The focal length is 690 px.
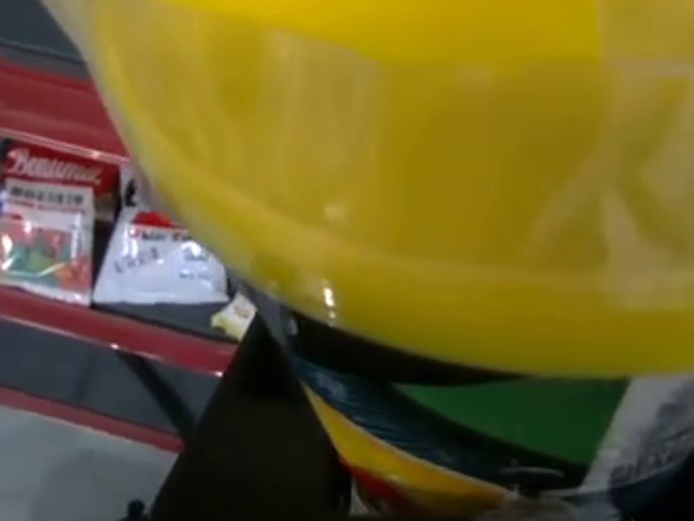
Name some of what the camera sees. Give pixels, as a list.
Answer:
- green can (527,116)

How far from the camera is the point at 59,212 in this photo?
2.442 feet

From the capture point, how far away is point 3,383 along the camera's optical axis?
111.9 centimetres

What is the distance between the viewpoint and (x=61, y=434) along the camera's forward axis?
1133 mm

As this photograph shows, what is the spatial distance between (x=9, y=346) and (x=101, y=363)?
0.483 ft

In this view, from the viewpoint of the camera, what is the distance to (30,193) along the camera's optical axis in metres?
0.755

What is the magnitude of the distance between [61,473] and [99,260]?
1.698 ft

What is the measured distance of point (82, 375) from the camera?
3.656ft

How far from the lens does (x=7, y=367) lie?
3.704 ft

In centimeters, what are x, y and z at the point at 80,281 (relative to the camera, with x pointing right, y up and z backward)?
(-27.0, -2.0, -74.2)

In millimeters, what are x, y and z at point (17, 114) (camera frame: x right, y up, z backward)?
(-164, 74, -363)

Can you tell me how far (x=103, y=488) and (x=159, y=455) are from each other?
91 mm

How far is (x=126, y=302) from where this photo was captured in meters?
0.734

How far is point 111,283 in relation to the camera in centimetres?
73.5

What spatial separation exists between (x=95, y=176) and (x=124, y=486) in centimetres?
55.8
